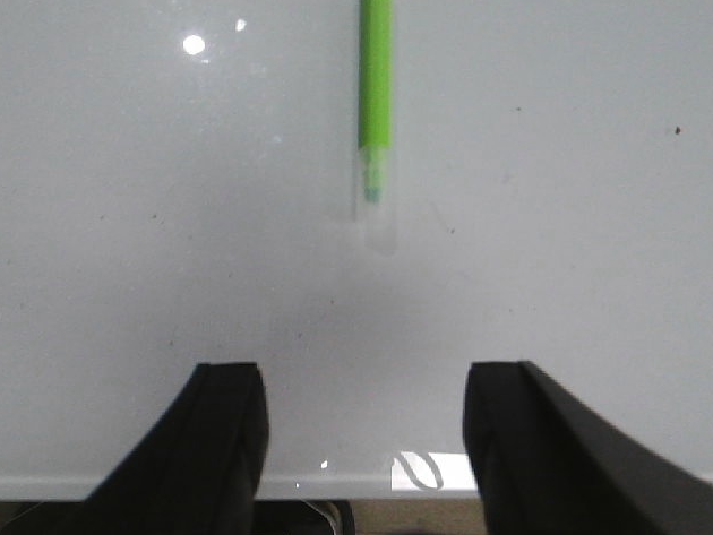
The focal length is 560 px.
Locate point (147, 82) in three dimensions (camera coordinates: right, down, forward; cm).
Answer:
(-10.8, -9.6, 28.7)

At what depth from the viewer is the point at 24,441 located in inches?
10.27

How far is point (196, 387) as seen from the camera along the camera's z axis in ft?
0.34

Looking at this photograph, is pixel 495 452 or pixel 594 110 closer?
pixel 495 452

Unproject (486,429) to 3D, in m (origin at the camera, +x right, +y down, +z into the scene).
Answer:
(0.023, 0.028, 0.098)

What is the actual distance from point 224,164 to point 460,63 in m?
0.13

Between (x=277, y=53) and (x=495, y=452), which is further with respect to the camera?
(x=277, y=53)

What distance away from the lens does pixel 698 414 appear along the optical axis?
27.0 cm

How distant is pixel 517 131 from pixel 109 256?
214 mm

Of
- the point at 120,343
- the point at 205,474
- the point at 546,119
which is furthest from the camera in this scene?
the point at 546,119

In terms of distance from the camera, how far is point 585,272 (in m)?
0.28

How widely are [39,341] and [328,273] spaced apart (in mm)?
141

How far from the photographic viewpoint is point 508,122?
0.943 ft

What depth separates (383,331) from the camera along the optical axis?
0.27 meters

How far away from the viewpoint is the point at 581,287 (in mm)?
277

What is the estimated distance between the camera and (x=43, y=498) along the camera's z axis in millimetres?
258

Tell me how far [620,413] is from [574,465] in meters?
0.21

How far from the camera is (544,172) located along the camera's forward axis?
11.19 inches

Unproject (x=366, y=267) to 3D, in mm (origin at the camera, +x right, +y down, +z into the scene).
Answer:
(5, 0, 276)

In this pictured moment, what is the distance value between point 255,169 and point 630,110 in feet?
0.64

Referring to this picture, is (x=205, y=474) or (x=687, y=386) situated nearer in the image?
(x=205, y=474)

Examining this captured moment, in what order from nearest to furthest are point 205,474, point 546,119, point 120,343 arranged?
point 205,474, point 120,343, point 546,119

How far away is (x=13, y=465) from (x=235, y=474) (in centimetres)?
22.9
